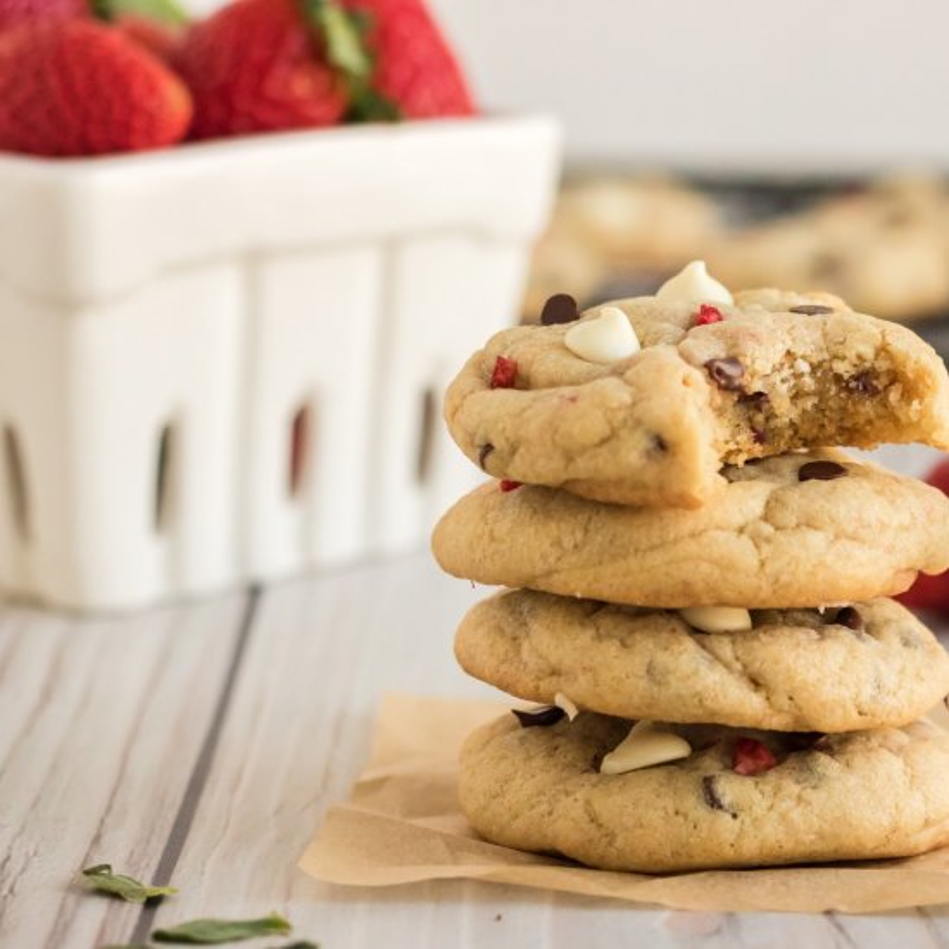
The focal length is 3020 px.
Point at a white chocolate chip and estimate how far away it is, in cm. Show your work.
Location: (644, 749)
Edge pixels: (603, 761), (684, 739)
Size in the image = sqrt((684 - 603)^2 + (761 - 739)^2) = 84 px
Real size: about 1.3 cm
Distance = focal length * real size / size in the image = 3020 * 1.3 / 84 = 46.7 cm
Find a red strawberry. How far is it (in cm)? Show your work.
Location: (152, 35)
Edge pixels: (116, 19), (180, 47)
Size in the image = sqrt((180 - 116)^2 + (47 - 19)^2) = 70 px
Real size: about 1.4 cm
Distance = focal length * real size / size in the image = 3020 * 1.4 / 70 = 60.4 cm
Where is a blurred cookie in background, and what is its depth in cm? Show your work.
Location: (618, 237)
Edge pixels: (532, 271), (715, 202)
Size in the image = sqrt((715 - 532)^2 + (271 - 202)^2) = 196 px
Real size: about 5.7 cm
Distance = focal length * real size / size in the image = 3020 * 5.7 / 196 = 87.8 cm
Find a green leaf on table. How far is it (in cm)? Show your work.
Location: (121, 884)
Edge pixels: (81, 875), (173, 894)
Size in the image = sqrt((173 - 81)^2 + (894 - 875)^2) = 94 px
Real size: about 1.4 cm
Distance = focal length * real size / size in the image = 3020 * 1.4 / 94 = 45.0 cm
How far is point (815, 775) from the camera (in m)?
0.460
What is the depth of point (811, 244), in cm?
86.5
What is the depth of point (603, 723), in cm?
48.0
